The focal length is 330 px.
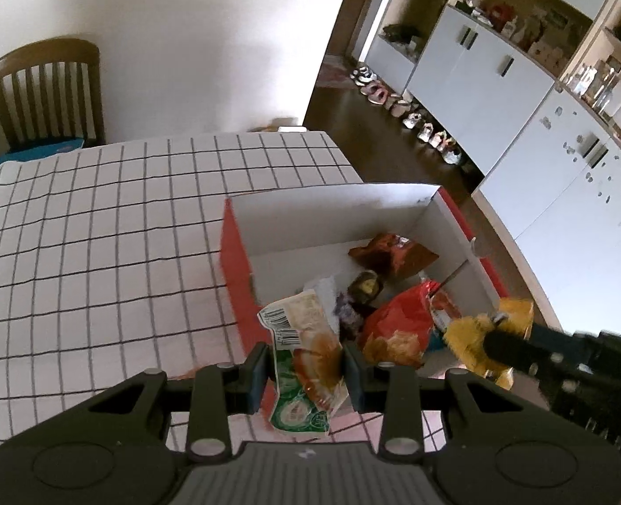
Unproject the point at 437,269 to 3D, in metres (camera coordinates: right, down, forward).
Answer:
(0.176, 0.022, 0.433)

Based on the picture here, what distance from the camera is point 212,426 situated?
6.5cm

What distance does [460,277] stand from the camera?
0.394m

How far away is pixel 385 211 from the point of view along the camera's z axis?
0.421 m

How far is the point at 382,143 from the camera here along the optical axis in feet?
6.720

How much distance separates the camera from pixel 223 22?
33.43 inches

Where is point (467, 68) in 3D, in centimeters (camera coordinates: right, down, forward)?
(101.1, -120.4, 173.0)

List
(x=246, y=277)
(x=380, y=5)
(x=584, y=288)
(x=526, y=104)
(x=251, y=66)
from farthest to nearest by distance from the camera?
(x=380, y=5) > (x=526, y=104) > (x=584, y=288) > (x=251, y=66) > (x=246, y=277)

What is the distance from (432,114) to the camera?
2.129m

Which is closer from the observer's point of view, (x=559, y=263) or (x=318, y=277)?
(x=318, y=277)

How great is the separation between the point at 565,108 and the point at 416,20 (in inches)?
68.55

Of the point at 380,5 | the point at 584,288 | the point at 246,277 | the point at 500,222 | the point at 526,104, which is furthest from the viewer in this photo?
the point at 380,5

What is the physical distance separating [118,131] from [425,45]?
2132 mm

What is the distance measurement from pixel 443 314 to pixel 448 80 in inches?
83.82

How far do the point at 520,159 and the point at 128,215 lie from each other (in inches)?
75.80

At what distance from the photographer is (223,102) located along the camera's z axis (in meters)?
1.123

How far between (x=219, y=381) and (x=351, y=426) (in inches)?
10.96

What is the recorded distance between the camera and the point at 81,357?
27.4 centimetres

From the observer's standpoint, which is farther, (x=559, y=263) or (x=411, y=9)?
(x=411, y=9)

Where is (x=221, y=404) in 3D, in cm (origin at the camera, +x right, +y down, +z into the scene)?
(-2.2, 3.8, 7.5)

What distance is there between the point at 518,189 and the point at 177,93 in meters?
1.792

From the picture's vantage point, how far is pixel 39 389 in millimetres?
236

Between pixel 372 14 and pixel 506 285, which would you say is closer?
pixel 506 285
